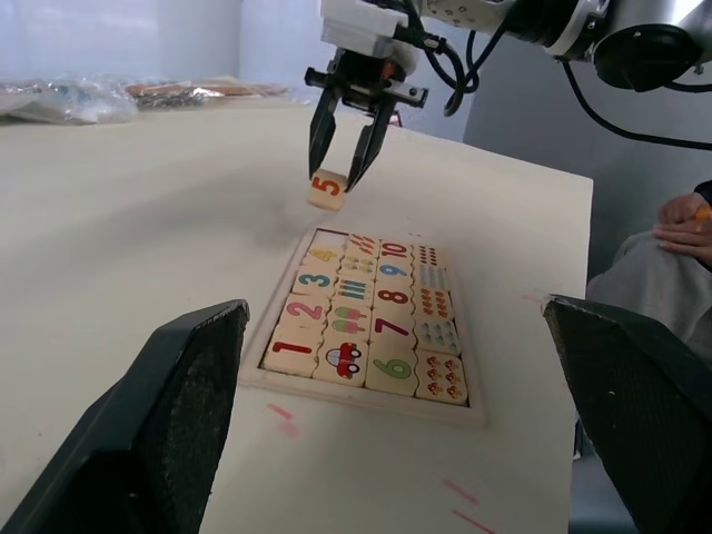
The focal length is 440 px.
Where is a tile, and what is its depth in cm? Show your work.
Pixel: (392, 362)
Edges: (368, 365), (414, 372)
Apparent size = sqrt((414 - 368)**2 + (372 - 365)**2) = 47 px
Physical size ~ 2.6 cm
Distance from the camera = focal length * physical size / apparent size = 440 * 2.6 / 47 = 24.3 cm
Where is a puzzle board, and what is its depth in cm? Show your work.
Pixel: (359, 327)
Edges: (270, 302), (469, 337)
Apparent size = sqrt((469 - 270)**2 + (337 - 302)**2) = 202 px
Physical size ~ 12.9 cm
Distance from the camera = focal length * physical size / apparent size = 440 * 12.9 / 202 = 28.1 cm
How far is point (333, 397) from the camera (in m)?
0.218
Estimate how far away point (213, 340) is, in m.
0.081
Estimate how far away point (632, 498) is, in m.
0.071
